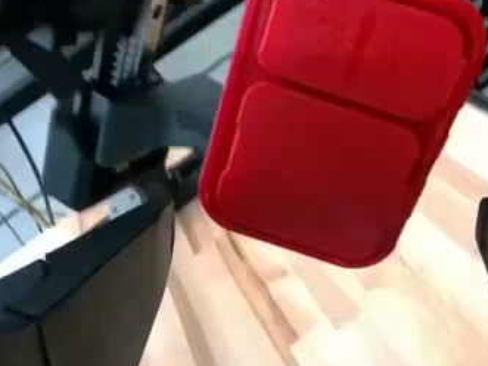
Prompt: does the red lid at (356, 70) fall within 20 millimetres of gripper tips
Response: nope

